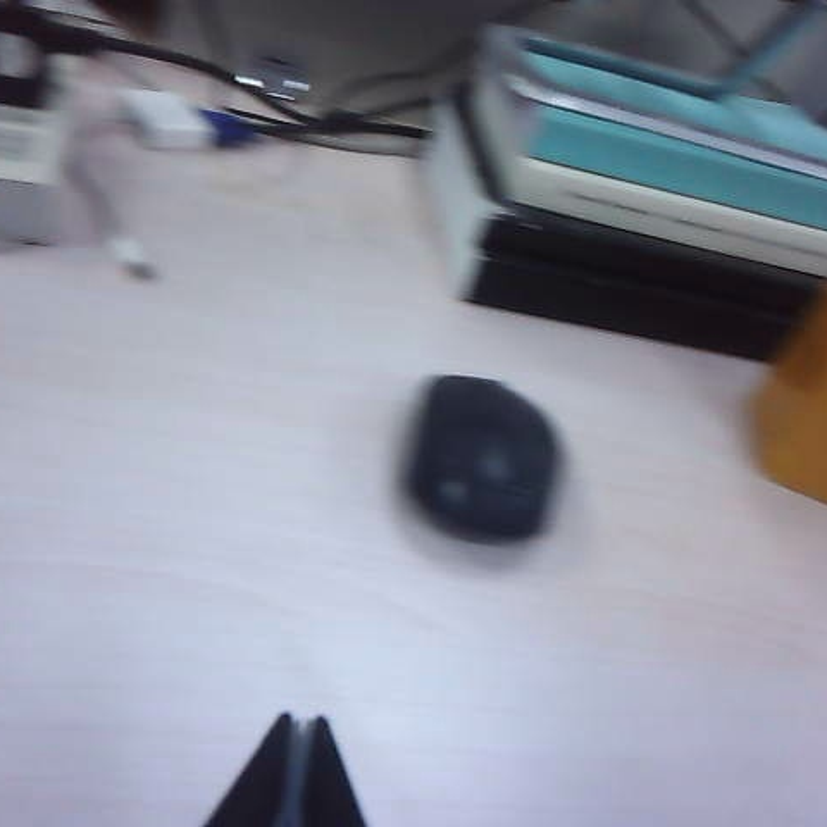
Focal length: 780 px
**What's the depth to the mouse at (x=485, y=447)?**
Approximately 29.1 centimetres.

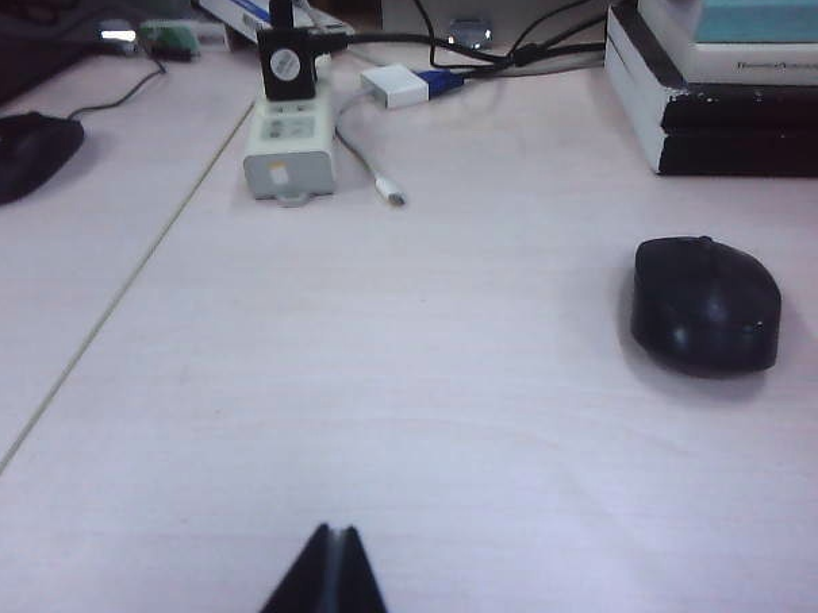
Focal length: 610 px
**What's the depth to the white power strip at (x=291, y=139)?**
Approximately 39.7 centimetres.

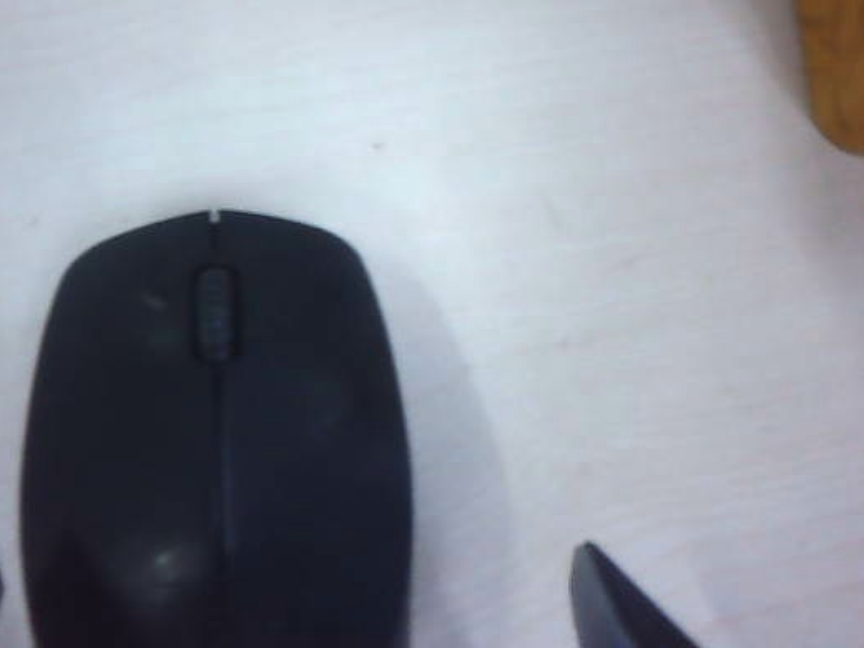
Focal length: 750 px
**What's the depth to the mouse at (x=216, y=486)?**
Approximately 11.0 centimetres.

